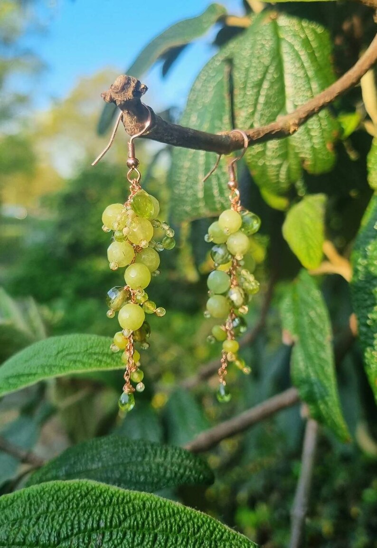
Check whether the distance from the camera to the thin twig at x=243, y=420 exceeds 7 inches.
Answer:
yes
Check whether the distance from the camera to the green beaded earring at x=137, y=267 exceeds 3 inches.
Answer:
yes
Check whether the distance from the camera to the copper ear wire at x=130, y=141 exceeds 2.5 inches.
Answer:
yes
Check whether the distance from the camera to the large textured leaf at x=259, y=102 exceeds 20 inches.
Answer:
no
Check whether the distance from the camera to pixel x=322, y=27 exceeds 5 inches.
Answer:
yes
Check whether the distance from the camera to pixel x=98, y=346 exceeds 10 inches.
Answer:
no
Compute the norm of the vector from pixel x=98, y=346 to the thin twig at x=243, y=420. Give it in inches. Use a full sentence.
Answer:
Measured point to point, pixel x=98, y=346 and the thin twig at x=243, y=420 are 3.6 inches apart.
